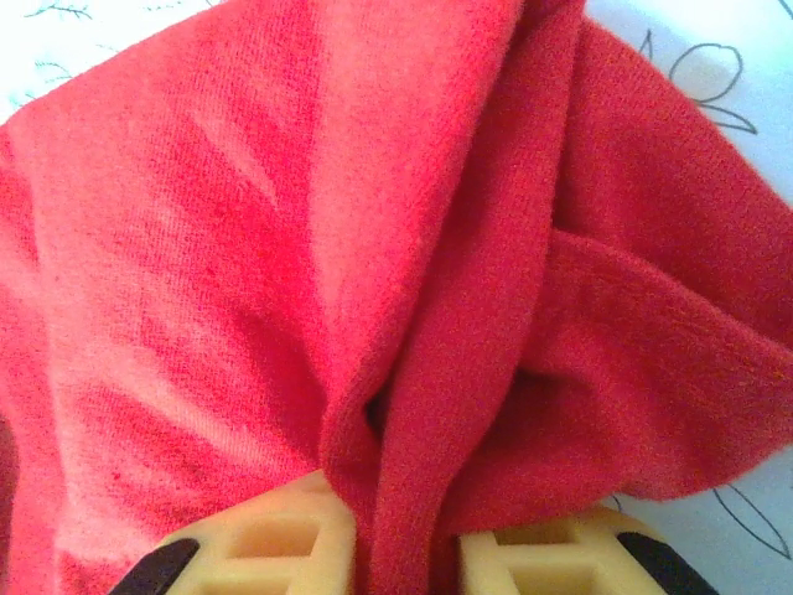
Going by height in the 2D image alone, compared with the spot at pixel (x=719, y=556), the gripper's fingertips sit higher.
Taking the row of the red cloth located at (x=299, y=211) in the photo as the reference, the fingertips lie below it.
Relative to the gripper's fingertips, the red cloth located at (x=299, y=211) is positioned 2 cm left, 5 cm up and 2 cm forward.
